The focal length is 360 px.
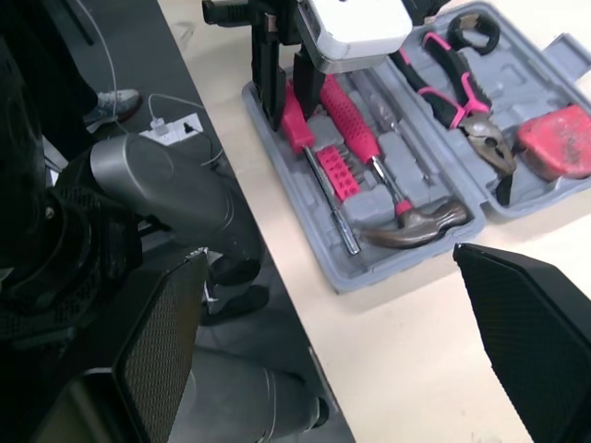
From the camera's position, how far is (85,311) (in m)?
0.283

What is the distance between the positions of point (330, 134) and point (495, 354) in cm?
23.3

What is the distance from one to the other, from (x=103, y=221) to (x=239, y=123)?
0.148m

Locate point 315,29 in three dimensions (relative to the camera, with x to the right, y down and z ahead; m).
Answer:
(0.008, -0.091, 0.171)

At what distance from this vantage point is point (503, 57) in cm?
33.1

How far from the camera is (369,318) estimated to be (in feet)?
0.842

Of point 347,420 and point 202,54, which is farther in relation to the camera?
point 202,54

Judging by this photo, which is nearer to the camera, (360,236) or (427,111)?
(360,236)

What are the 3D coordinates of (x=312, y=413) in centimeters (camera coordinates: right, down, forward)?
(2.0, 28.4, 53.9)

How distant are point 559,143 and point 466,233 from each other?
0.109m

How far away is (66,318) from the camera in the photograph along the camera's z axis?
0.921ft

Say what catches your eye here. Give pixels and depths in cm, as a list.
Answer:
- tool case (296, 193): 27.5 cm

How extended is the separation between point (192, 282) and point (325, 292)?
0.183m

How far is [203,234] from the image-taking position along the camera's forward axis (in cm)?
49.0

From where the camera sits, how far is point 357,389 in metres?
0.240

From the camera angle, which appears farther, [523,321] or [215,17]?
[215,17]

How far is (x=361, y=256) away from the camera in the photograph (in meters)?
0.264

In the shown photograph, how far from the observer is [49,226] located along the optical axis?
0.902 feet
